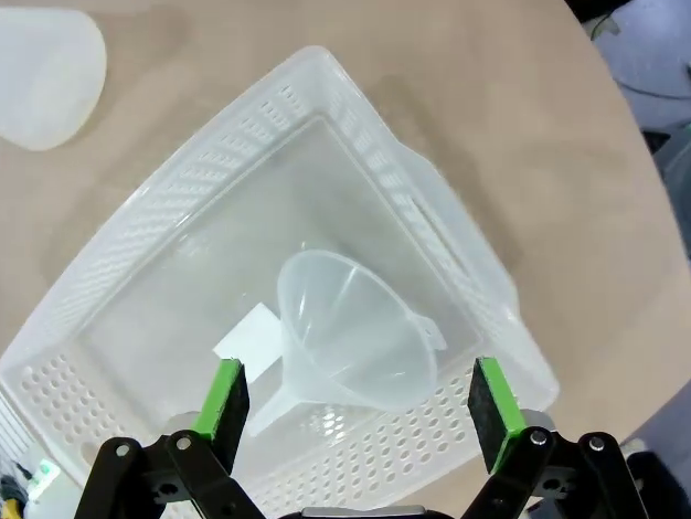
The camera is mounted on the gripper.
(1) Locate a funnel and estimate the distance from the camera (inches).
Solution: (355,339), 10 in
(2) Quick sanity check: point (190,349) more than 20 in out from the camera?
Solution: no
